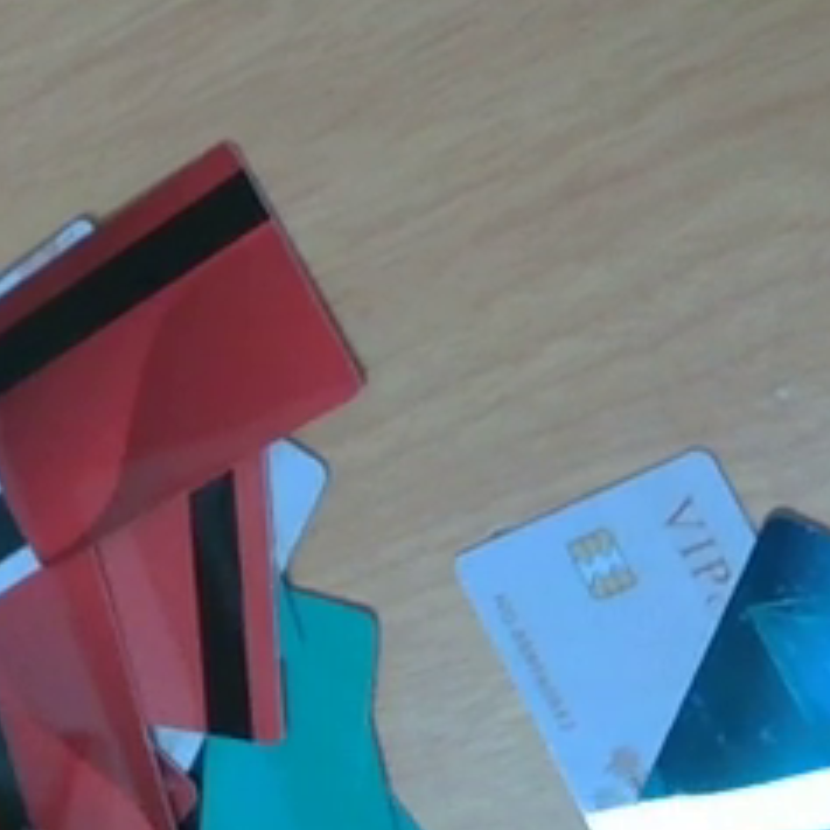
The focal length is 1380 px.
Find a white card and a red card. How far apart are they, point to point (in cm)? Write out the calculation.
White card: pixel (597, 600), depth ≈ 24.0 cm
Red card: pixel (176, 341), depth ≈ 26.7 cm
Offset in the image plane ≈ 8.8 cm
Depth offset = 26.7 − 24.0 = 2.7 cm
Total distance = √(offset in the image plane² + depth offset²) = √(8.8² + 2.7²) = 9.2 cm
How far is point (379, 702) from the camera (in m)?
0.262
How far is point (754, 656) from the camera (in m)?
0.230
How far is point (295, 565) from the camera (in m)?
0.266
